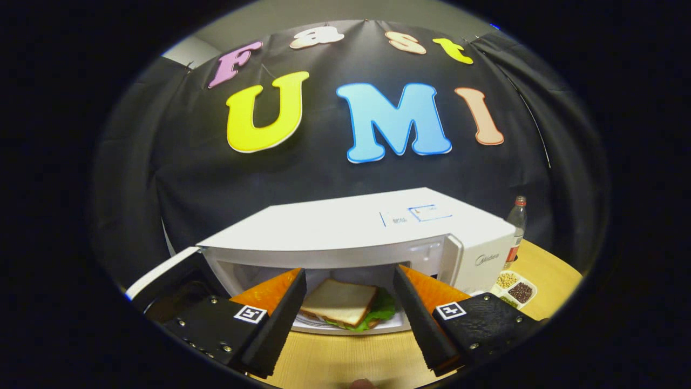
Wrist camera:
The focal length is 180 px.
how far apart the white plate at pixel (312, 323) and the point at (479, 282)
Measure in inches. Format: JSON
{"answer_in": 10.6}

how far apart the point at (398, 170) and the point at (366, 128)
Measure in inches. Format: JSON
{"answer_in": 6.7}

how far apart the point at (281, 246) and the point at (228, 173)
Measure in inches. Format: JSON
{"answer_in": 18.1}

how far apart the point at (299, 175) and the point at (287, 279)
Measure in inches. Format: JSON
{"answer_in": 15.5}

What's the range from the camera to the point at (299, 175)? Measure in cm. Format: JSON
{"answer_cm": 47.7}

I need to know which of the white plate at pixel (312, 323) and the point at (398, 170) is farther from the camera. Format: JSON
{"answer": "point at (398, 170)"}

